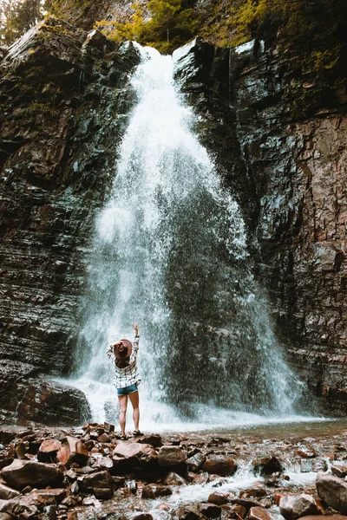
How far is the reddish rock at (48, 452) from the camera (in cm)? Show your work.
Opposite edges: (37, 450), (59, 450)
Real size ≈ 23.2 cm
Apparent size = 59 - 37 = 22 px
Focal length ≈ 360 px
Depth = focal length * real size / apparent size = 360 * 23.2 / 22 = 379.6 cm
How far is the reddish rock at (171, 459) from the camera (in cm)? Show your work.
Opposite edges: (157, 458), (186, 458)
Real size ≈ 30.0 cm
Apparent size = 186 - 157 = 29 px
Depth = focal length * real size / apparent size = 360 * 30.0 / 29 = 372.4 cm
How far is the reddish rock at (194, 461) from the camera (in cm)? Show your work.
Opposite edges: (188, 467), (205, 456)
Real size ≈ 22.3 cm
Apparent size = sqrt((205 - 188)^2 + (467 - 456)^2) = 20 px
Depth = focal length * real size / apparent size = 360 * 22.3 / 20 = 401.4 cm
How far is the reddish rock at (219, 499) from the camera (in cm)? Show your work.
Opposite edges: (208, 495), (228, 501)
Real size ≈ 18.1 cm
Apparent size = sqrt((228 - 208)^2 + (501 - 495)^2) = 21 px
Depth = focal length * real size / apparent size = 360 * 18.1 / 21 = 310.3 cm
